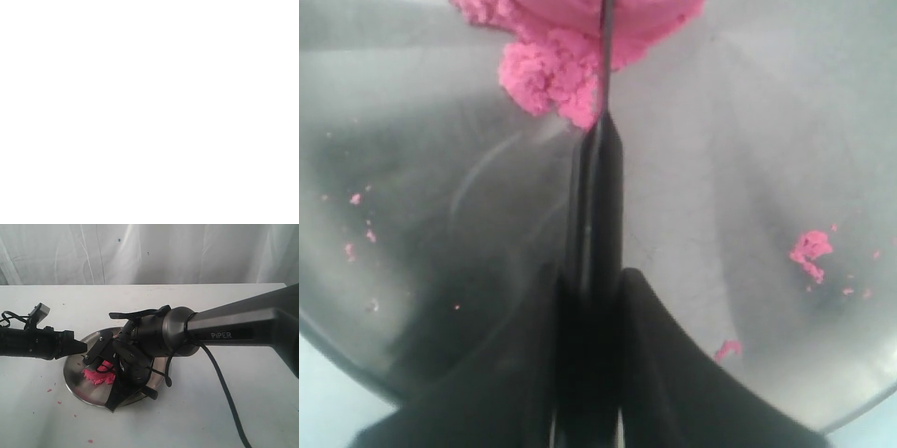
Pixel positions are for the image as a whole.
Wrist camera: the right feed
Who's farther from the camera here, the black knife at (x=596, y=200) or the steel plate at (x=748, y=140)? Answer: steel plate
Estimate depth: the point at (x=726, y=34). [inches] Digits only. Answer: 5.5
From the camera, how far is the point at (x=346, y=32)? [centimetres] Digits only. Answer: 11.5
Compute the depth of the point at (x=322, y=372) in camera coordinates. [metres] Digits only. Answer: 0.118
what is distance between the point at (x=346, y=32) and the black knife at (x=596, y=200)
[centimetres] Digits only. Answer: 7.4
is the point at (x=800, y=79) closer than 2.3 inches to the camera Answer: no
